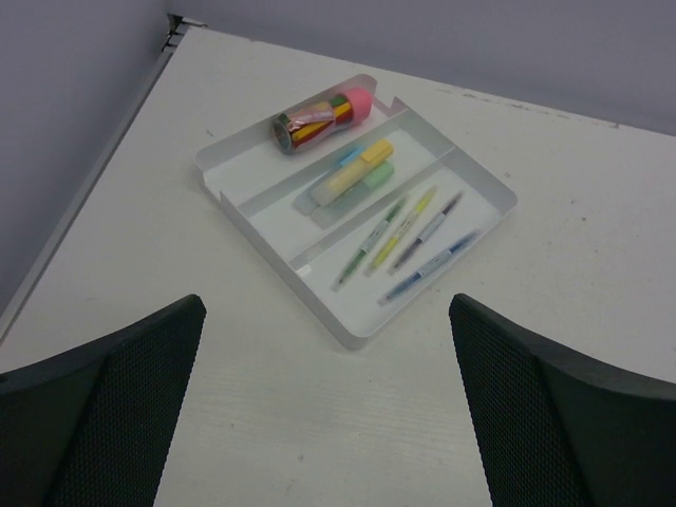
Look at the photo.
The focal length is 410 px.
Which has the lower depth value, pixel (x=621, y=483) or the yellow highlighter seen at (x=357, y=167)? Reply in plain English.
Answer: Weighing pixel (x=621, y=483) against the yellow highlighter seen at (x=357, y=167) for camera distance, the nearer is pixel (x=621, y=483).
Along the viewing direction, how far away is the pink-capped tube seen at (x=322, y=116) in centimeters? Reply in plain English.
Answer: From where the picture was taken, the pink-capped tube seen at (x=322, y=116) is about 47.3 cm away.
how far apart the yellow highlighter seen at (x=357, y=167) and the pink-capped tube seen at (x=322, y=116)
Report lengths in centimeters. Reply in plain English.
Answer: The estimated distance from the pink-capped tube seen at (x=322, y=116) to the yellow highlighter seen at (x=357, y=167) is 7.7 cm.
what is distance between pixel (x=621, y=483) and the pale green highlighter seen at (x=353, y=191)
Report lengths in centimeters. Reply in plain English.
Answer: A straight line from pixel (x=621, y=483) to the pale green highlighter seen at (x=353, y=191) would be 40.8 cm long.
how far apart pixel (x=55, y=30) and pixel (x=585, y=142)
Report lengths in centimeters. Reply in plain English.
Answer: As the crow flies, pixel (x=55, y=30) to pixel (x=585, y=142) is 66.0 cm.
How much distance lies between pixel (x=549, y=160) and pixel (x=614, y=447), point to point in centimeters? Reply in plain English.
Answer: The segment joining pixel (x=549, y=160) and pixel (x=614, y=447) has a length of 57.3 cm.
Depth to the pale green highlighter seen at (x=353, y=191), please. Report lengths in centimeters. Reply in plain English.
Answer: Measured from the camera, the pale green highlighter seen at (x=353, y=191) is 45.6 cm away.
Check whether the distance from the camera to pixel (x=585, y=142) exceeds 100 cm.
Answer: No.
